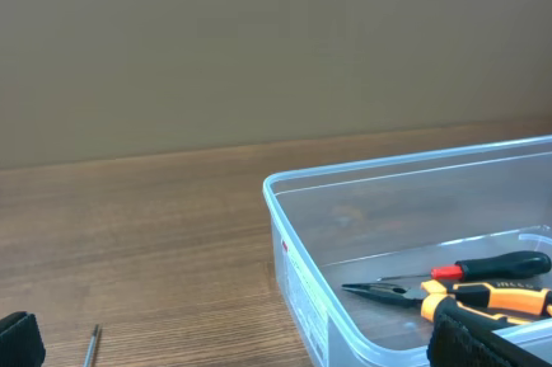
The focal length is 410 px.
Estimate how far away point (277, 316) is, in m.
0.327
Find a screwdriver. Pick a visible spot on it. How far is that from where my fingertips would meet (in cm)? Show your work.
Where the fingertips would meet: at (234, 332), depth: about 9.5 cm
Screwdriver: at (515, 266), depth: about 34.0 cm
Ahead = object depth - fingertip depth = 34.0 - 9.5 = 24.5 cm
Right of the fingertips: about 23.1 cm
Down from the fingertips: about 3.2 cm
Straight-line distance = sqrt(ahead^2 + right^2 + down^2) = sqrt(24.5^2 + 23.1^2 + 3.2^2) = 33.8 cm
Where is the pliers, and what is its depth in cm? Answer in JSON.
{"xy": [436, 295], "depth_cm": 31.2}
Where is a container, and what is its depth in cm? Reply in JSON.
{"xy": [400, 215], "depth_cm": 37.3}
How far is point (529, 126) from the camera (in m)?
0.662
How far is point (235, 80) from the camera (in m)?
0.587
